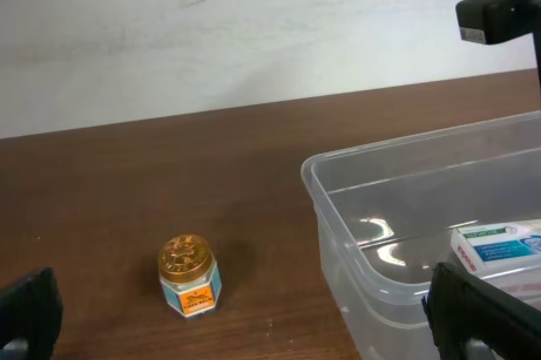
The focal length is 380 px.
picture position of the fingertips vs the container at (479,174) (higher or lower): Lower
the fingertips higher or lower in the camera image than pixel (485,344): Higher
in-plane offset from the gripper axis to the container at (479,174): Right by 19.2 cm and down by 8.3 cm
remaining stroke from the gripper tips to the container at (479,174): 20.3 cm
